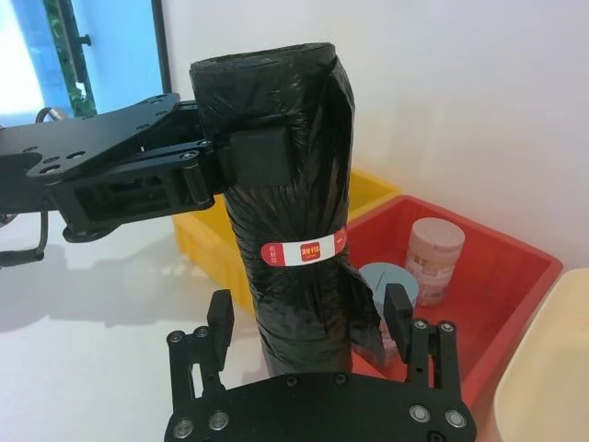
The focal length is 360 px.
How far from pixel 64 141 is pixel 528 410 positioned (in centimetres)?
35.4

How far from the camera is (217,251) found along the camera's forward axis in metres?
0.338

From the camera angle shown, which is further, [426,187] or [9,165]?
[426,187]

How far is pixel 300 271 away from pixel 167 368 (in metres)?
0.225

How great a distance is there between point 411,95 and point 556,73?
150mm

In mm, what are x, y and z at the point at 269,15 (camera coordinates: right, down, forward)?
(-42, -325, 567)

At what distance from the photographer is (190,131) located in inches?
5.94

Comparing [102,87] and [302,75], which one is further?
[102,87]

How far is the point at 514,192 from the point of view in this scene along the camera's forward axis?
0.399 meters

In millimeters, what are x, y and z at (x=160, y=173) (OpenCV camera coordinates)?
(-40, -14, 107)

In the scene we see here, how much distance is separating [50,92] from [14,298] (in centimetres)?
208.0

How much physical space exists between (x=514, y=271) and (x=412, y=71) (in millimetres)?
256

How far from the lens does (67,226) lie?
114mm

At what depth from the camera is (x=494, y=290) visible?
378 mm

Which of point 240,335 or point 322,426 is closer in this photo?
point 322,426

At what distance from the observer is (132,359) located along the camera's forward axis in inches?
12.18

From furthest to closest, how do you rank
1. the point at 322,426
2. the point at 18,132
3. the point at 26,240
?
1. the point at 26,240
2. the point at 18,132
3. the point at 322,426

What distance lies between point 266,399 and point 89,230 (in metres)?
0.076

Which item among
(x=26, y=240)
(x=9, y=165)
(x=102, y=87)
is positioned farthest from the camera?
(x=102, y=87)

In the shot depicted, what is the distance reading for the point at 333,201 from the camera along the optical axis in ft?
0.419

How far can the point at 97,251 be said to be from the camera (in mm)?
417

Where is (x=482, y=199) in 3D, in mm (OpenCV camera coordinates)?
(221, -26, 426)

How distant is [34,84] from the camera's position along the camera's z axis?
75.53 inches
